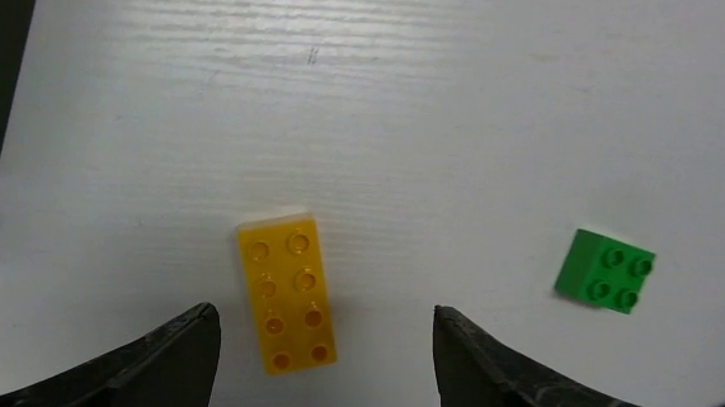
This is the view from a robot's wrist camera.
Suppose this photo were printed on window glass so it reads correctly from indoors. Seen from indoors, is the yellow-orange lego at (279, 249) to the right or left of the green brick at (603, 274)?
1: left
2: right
1
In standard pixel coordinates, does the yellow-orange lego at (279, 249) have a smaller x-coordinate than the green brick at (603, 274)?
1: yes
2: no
1
